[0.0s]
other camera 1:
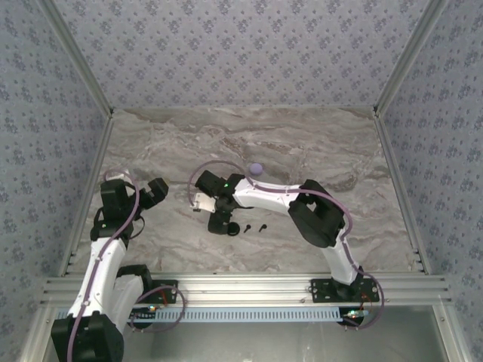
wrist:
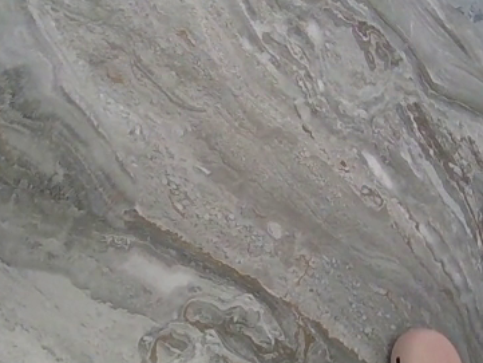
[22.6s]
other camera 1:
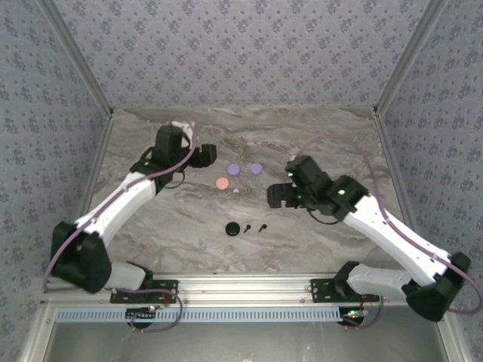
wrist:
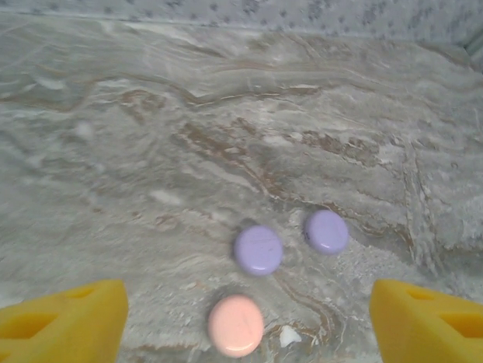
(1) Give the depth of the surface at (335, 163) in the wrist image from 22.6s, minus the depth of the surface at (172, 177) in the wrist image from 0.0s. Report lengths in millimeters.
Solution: 121 mm.
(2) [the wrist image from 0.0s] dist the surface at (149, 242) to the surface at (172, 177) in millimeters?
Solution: 41 mm.
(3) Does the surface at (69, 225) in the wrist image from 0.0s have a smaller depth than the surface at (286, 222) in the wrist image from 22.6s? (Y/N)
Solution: Y.
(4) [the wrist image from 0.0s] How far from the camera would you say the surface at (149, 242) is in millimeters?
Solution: 251 mm.
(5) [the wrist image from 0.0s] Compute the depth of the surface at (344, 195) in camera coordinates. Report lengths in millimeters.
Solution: 349 mm.
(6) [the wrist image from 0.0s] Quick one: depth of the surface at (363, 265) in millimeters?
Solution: 332 mm.
